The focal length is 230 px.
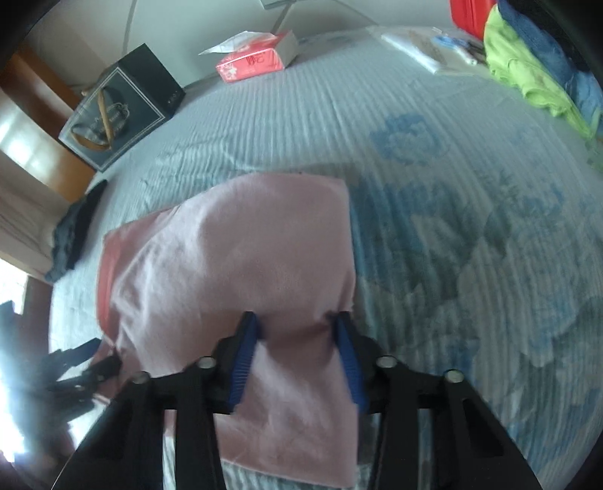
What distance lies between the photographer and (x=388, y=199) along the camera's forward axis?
0.497 feet

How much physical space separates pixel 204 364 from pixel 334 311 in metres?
0.076

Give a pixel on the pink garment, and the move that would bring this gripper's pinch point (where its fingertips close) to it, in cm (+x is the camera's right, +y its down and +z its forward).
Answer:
(245, 264), offset (-3.2, -3.1, 1.0)

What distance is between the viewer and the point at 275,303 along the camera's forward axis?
130 millimetres

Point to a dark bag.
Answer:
(121, 106)

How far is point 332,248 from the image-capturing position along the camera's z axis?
0.448ft

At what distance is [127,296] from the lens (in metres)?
0.175

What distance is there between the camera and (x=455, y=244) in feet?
0.408

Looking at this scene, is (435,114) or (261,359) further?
(435,114)

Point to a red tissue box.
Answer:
(256, 57)

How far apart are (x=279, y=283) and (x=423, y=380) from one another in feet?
0.299

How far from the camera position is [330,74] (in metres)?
0.240

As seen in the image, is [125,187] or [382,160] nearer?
[382,160]

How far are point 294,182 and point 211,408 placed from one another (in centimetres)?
13.7

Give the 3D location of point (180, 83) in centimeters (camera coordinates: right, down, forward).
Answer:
(-35.5, -52.9, 49.3)

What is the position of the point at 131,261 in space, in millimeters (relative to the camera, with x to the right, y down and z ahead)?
(-168, 6, 192)

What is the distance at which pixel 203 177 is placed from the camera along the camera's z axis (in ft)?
0.757

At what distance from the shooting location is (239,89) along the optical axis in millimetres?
301

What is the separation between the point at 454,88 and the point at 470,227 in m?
0.198

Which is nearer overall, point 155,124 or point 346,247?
point 346,247
